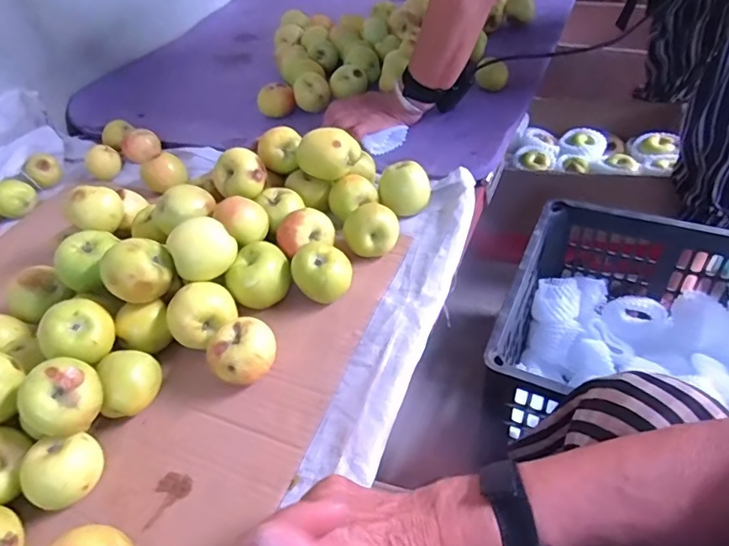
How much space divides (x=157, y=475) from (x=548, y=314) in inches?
24.20

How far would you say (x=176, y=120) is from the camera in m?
0.929

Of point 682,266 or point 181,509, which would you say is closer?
point 181,509

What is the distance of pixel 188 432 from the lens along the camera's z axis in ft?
1.538

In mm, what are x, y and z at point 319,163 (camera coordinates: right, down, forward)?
(-54, -132, 611)

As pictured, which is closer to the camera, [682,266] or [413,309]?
[413,309]

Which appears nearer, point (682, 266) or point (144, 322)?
point (144, 322)

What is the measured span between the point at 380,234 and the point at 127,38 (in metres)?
0.802

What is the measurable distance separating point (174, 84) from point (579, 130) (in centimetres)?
80.3

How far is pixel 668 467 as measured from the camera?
30.3 centimetres

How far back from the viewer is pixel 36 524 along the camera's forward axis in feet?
1.387

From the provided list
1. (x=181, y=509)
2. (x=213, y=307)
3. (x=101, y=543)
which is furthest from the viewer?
(x=213, y=307)

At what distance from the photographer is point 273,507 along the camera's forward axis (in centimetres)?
41.6

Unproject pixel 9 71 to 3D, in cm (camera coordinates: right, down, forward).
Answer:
(-58.9, -33.5, 84.8)

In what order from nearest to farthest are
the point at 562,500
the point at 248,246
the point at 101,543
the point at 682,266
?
1. the point at 562,500
2. the point at 101,543
3. the point at 248,246
4. the point at 682,266

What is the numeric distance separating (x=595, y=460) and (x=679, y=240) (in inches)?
21.64

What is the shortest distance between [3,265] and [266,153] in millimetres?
389

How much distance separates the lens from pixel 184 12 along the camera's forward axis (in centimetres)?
114.9

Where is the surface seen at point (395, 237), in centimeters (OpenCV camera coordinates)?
(3.6, -4.0, 58.3)

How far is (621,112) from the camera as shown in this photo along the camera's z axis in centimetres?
108.4

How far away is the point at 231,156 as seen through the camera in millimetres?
607

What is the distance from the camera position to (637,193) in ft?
2.906

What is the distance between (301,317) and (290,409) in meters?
0.105
